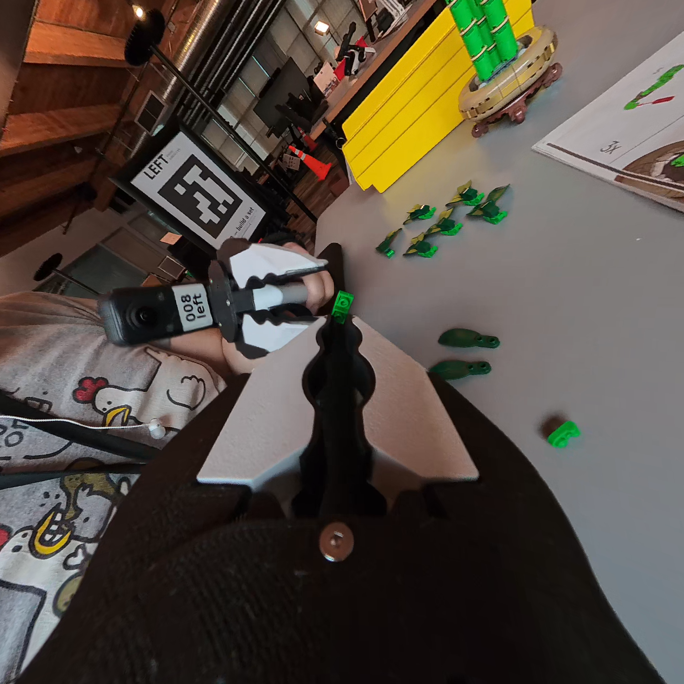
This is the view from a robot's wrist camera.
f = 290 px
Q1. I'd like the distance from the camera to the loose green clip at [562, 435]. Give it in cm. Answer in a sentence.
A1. In camera coordinates, the loose green clip at [562, 435] has a depth of 13.7 cm.

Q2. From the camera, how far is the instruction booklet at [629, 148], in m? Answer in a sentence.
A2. Seen from the camera, the instruction booklet at [629, 148] lies at a depth of 0.206 m.

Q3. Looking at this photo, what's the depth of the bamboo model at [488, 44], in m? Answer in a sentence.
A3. From the lens, the bamboo model at [488, 44] is about 0.310 m away.

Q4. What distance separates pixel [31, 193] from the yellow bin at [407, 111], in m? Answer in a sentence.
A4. In the real scene, pixel [31, 193] and the yellow bin at [407, 111] are separated by 6.542 m, point to point.

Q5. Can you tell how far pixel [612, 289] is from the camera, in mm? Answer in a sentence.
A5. Along the camera's viewing axis, pixel [612, 289] is 164 mm out.

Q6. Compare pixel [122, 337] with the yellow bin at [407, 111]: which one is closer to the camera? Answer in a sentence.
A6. Between pixel [122, 337] and the yellow bin at [407, 111], the lens is nearest to pixel [122, 337].

